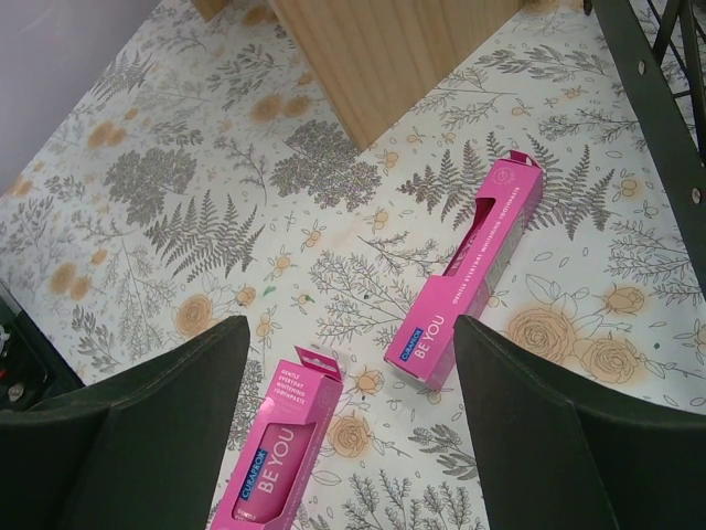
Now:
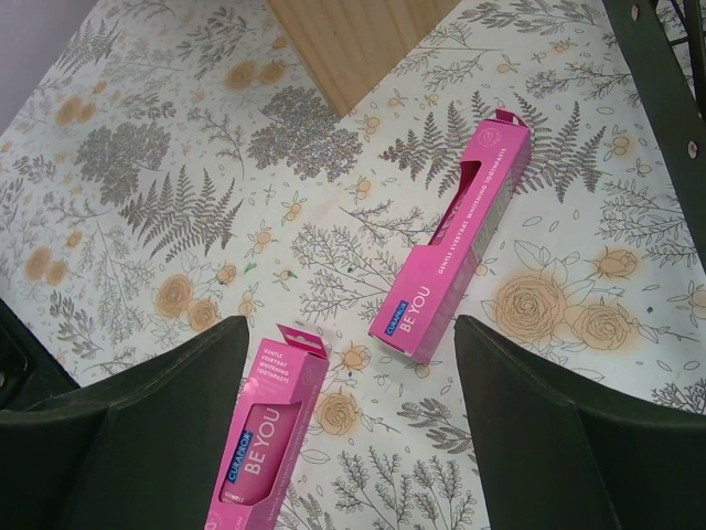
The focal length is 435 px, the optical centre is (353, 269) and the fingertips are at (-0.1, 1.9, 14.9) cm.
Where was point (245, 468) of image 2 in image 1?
[258, 486]
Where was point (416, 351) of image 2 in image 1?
[429, 377]
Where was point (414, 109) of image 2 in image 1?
[431, 146]
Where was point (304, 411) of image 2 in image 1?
[317, 432]
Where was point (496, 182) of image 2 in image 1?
[510, 218]
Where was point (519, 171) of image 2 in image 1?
[531, 208]
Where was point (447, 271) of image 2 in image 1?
[461, 301]
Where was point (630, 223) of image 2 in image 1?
[637, 262]
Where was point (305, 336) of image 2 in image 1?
[320, 358]
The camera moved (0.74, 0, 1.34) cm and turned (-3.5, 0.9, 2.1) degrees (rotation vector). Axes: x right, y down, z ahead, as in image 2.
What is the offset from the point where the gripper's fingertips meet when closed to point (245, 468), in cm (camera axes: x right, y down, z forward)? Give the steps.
Same point in image 1: (258, 486)
Lens distortion: small
Corrected for the turn = (258, 486) rotated by (3.5, -0.9, -2.1) degrees = (261, 458)
Parallax in x = 261 - 245 = 16 px
Pixels from centre = 261 - 353 = -92 px
Depth = (focal length * move right - pixels from centre * move ahead) / parallax = (435 * 0.74 - (-92) * 1.34) / 16 = (321.9 - (-123.28)) / 16 = 445.18 / 16 = 27.8 cm
Right of the camera = (x - centre x) * depth / focal length = (245 - 353) * 27.8 / 435 = -6.9 cm
Down from the camera = (y - centre y) * depth / focal length = (468 - 269) * 27.8 / 435 = 12.7 cm
Offset = (right, down, depth) - fingertips = (-6.9, 12.7, 27.8) - (-0.1, 1.9, 14.9) = (-6.8, 10.8, 12.9) cm
Between the fingers? no
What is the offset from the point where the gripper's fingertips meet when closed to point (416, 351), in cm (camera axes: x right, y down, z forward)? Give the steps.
Same point in image 1: (429, 377)
Lens distortion: small
Corrected for the turn = (429, 377) rotated by (3.5, -0.9, -2.1) degrees = (424, 346)
Parallax in x = 424 - 416 = 8 px, too small to triangulate
Depth ~ 24.8 cm
Right of the camera = (x - centre x) * depth / focal length = (416 - 353) * 24.8 / 435 = 3.6 cm
Down from the camera = (y - centre y) * depth / focal length = (351 - 269) * 24.8 / 435 = 4.7 cm
Offset = (right, down, depth) - fingertips = (3.6, 4.7, 24.8) - (-0.1, 1.9, 14.9) = (3.7, 2.8, 9.9) cm
Between the fingers? no
